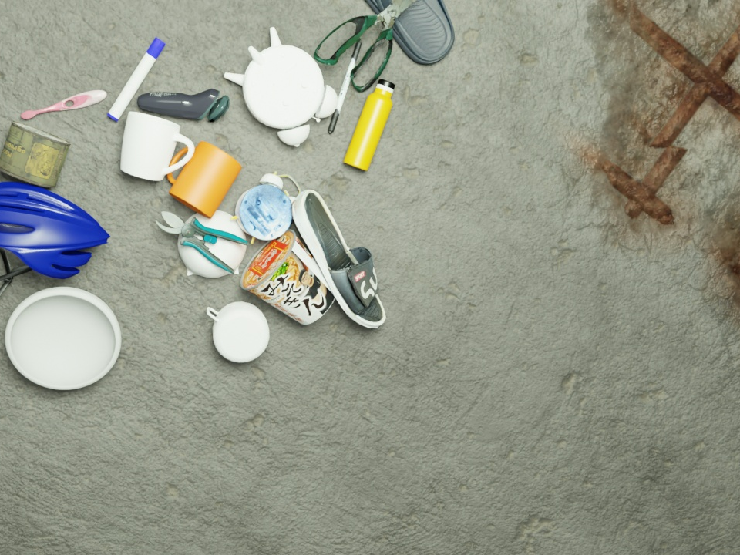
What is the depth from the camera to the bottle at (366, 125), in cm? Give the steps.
Edge pixels: (388, 80), (354, 167)
Actual span across the view: about 15.2 cm
Span in pixels = sqrt((388 - 354)^2 + (167 - 80)^2) = 93 px
Focal length: about 710 px
Depth = focal length * actual span / span in pixels = 710 * 15.2 / 93 = 116.0 cm
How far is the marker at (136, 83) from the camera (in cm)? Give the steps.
Edge pixels: (161, 40), (111, 119)
Actual span across the view: about 14.7 cm
Span in pixels = sqrt((161 - 111)^2 + (119 - 40)^2) = 93 px
Depth = focal length * actual span / span in pixels = 710 * 14.7 / 93 = 112.2 cm
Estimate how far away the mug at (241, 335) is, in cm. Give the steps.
Edge pixels: (212, 332), (269, 332)
Actual span across the view: about 9.6 cm
Span in pixels = 269 - 212 = 57 px
Depth = focal length * actual span / span in pixels = 710 * 9.6 / 57 = 119.6 cm
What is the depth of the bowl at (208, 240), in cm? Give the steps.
Edge pixels: (178, 244), (247, 244)
Actual span across the view: about 11.4 cm
Span in pixels = 247 - 178 = 69 px
Depth = focal length * actual span / span in pixels = 710 * 11.4 / 69 = 117.3 cm
